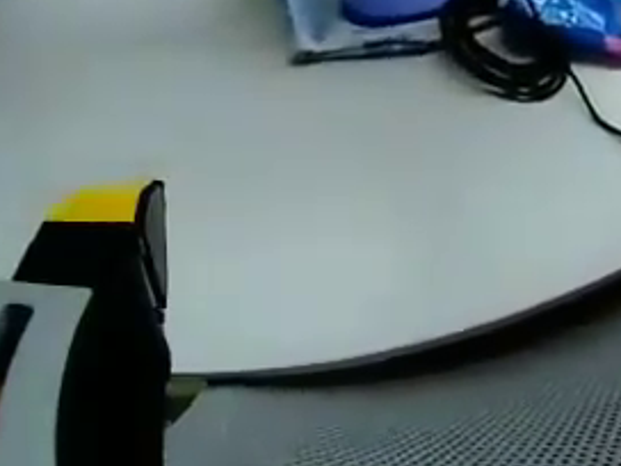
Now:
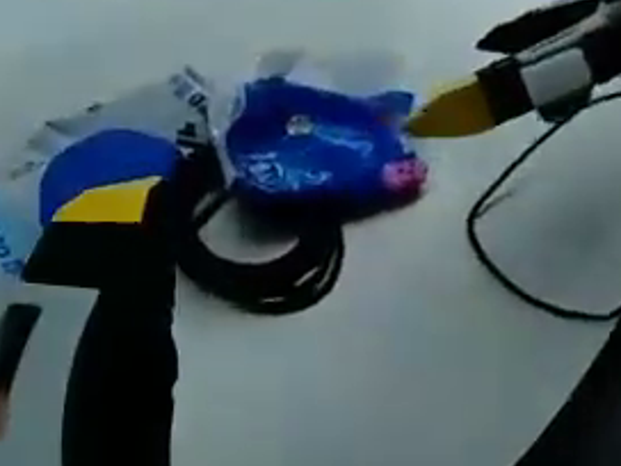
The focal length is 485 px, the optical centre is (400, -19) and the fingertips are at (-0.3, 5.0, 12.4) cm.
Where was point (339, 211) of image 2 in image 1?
[569, 53]
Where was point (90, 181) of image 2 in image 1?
out of view
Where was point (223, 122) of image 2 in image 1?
out of view
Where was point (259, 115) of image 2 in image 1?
out of view
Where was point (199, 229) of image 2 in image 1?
[474, 33]
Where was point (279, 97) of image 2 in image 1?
out of view
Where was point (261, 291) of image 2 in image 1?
[510, 81]
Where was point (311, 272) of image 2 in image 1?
[546, 79]
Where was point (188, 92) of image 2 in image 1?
out of view
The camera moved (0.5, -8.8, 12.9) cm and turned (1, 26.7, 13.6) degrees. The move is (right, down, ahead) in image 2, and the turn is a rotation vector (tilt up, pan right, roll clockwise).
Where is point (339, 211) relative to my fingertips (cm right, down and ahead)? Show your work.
Match in image 1: (569, 53)
Lens distortion: too large to triangulate
Depth by eye ≈ 27.6 cm
Right of the camera ≈ -3.8 cm
Down from the camera ≈ 14.3 cm
Offset = (right, down, depth) - fingertips = (-3.8, 14.3, 27.6) - (-0.3, 5.0, 12.4) = (-3.5, 9.3, 15.2) cm
Would the fingertips close on that exact spot? no
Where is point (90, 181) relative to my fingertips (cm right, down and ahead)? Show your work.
Match in image 1: out of view, so can't triangulate
Depth by eye ≈ 23.8 cm
Right of the camera ≈ -19.4 cm
Down from the camera ≈ 12.5 cm
Offset = (right, down, depth) - fingertips = (-19.4, 12.5, 23.8) - (-0.3, 5.0, 12.4) = (-19.1, 7.5, 11.4) cm
Would the fingertips close on that exact spot? no
